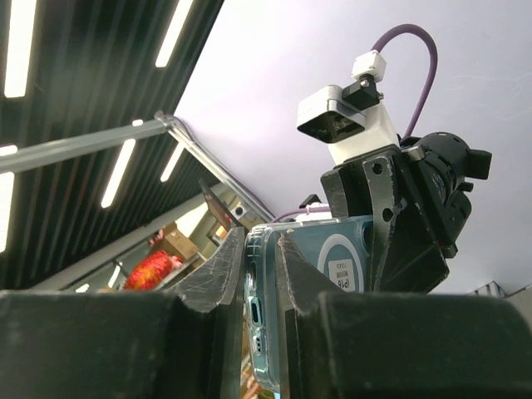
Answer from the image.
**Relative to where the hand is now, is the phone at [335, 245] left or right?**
The answer is right.

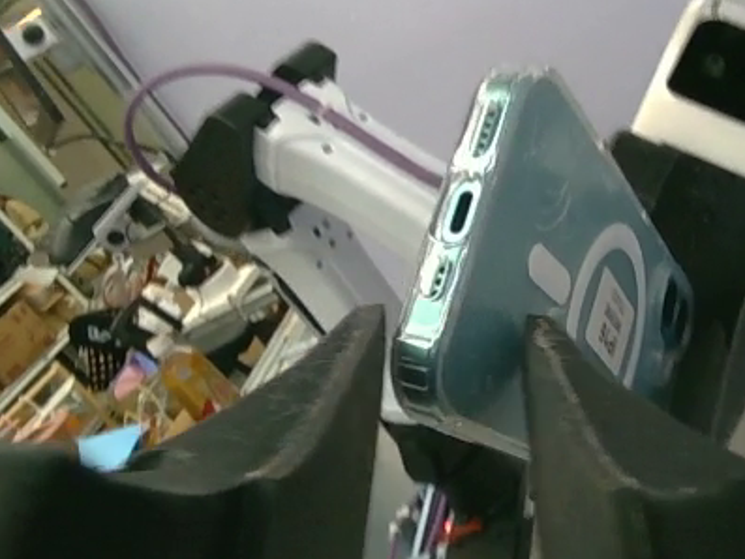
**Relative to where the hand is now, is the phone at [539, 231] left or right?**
The answer is right.

